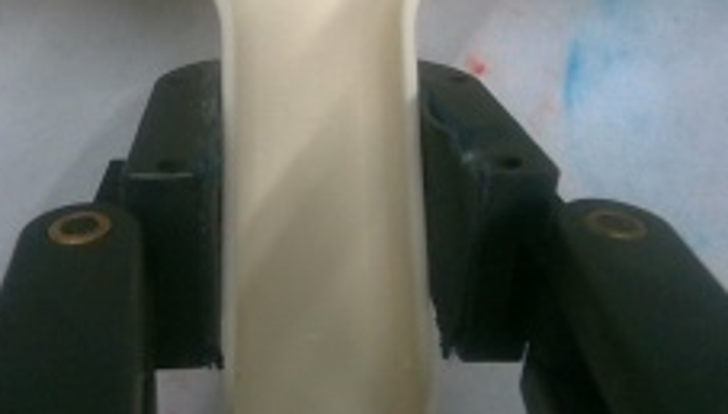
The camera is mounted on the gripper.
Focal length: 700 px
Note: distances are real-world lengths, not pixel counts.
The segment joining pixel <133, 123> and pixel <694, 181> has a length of 9.0 centimeters.
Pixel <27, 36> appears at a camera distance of 10.3 centimeters.
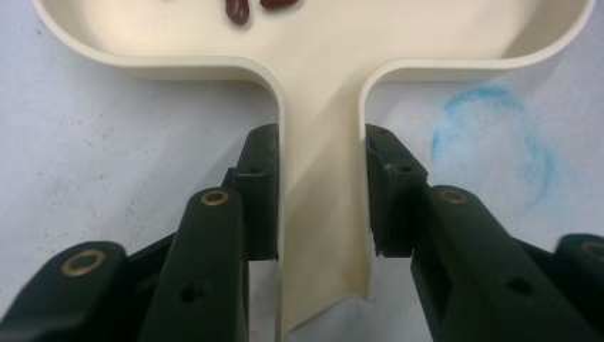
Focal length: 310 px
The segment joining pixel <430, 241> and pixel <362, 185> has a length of 3.2 centimeters.
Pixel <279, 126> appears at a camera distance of 9.0 centimeters.
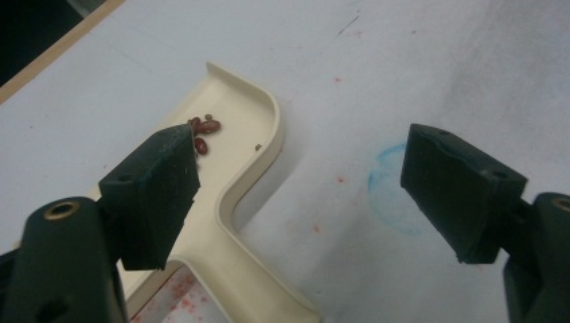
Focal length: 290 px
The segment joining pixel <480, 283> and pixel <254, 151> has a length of 13.1 centimeters.
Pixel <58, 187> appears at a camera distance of 22.2 centimeters.
